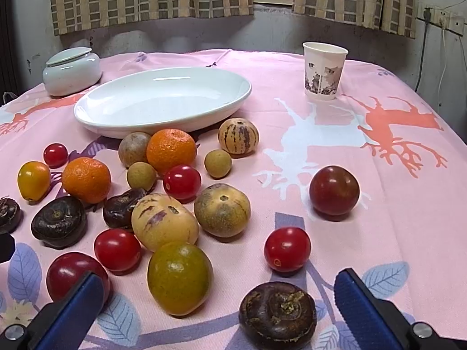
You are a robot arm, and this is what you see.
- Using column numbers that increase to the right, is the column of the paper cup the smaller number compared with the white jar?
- No
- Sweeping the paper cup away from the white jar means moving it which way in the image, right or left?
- Right
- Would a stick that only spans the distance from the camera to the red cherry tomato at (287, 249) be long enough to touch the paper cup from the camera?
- No
